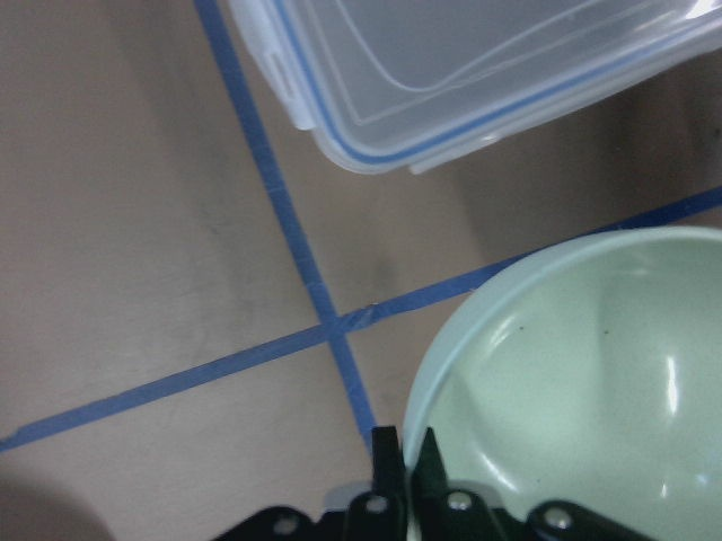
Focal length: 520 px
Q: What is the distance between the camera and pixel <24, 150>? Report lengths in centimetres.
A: 24 centimetres
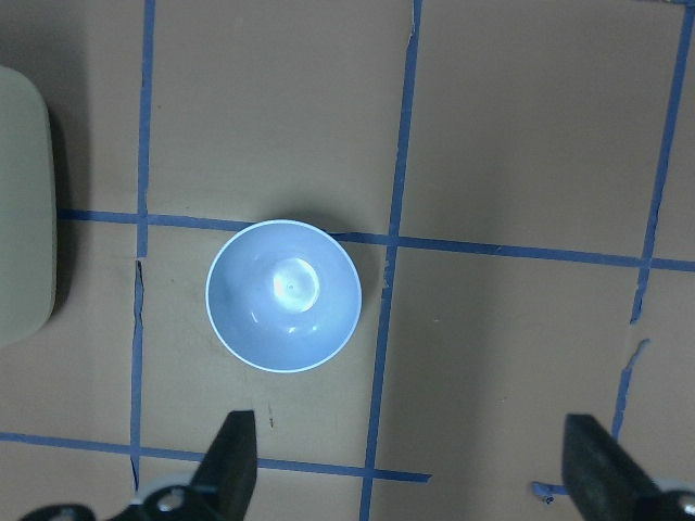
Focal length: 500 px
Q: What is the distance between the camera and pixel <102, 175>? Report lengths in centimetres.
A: 48 centimetres
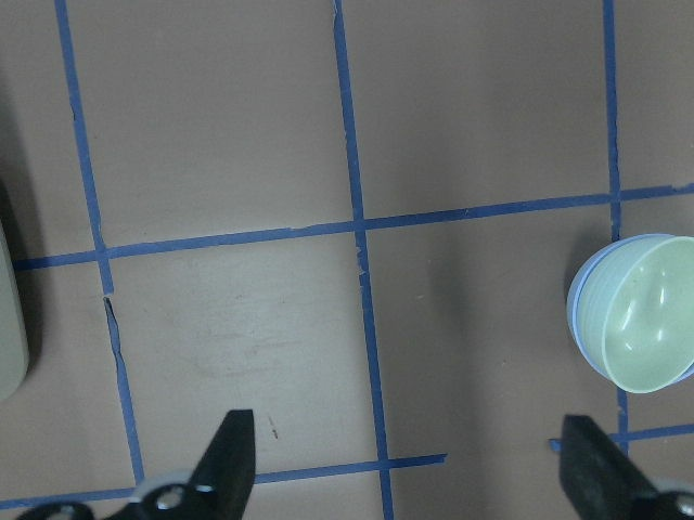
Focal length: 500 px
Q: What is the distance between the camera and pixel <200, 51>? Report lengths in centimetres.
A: 44 centimetres
